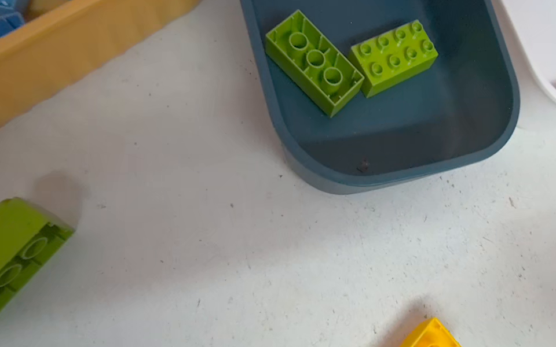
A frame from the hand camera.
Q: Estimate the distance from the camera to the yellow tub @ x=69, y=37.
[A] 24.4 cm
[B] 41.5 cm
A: [A] 24.4 cm
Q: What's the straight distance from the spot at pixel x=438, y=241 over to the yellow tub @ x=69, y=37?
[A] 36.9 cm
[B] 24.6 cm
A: [B] 24.6 cm
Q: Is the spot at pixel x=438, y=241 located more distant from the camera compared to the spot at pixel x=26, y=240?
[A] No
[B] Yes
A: [B] Yes
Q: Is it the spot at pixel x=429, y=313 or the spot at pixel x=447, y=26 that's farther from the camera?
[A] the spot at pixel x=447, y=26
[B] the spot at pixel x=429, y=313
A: [A] the spot at pixel x=447, y=26
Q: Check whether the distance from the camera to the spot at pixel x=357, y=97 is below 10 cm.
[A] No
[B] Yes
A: [A] No
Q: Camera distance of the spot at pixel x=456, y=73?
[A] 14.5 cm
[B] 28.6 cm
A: [B] 28.6 cm
